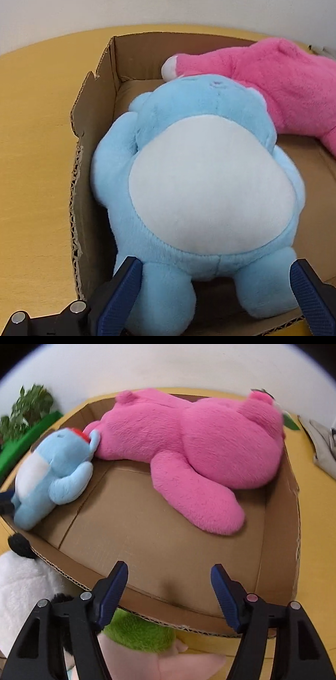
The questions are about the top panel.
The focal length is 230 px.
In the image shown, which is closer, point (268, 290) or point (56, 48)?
point (268, 290)

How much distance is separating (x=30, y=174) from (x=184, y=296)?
22.5 centimetres

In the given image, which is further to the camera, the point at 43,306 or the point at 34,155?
the point at 34,155

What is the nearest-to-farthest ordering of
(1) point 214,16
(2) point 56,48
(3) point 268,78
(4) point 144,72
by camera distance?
(3) point 268,78
(4) point 144,72
(2) point 56,48
(1) point 214,16

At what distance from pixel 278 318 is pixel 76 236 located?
12.3 cm

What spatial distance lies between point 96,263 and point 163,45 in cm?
29.1

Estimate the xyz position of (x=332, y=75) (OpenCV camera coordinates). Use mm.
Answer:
(204, -132, 227)

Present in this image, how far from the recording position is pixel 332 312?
2.10 inches

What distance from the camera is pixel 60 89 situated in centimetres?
35.0

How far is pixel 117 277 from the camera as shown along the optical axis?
0.10 m

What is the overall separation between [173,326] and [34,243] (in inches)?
6.25

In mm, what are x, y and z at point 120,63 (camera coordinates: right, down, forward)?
(-76, -155, 311)

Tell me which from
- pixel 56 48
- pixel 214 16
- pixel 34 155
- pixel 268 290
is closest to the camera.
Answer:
pixel 268 290

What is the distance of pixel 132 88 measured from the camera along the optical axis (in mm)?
326

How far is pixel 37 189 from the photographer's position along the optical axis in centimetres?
22.4

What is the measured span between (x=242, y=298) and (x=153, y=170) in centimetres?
8.9

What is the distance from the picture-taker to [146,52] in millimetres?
306

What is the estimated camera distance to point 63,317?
0.217 ft

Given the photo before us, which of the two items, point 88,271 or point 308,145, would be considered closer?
point 88,271

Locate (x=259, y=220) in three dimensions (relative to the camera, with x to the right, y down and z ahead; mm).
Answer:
(48, 27, 111)

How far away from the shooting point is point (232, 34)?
61.3 cm

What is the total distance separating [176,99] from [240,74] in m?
0.14

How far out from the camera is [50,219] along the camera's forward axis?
200 mm
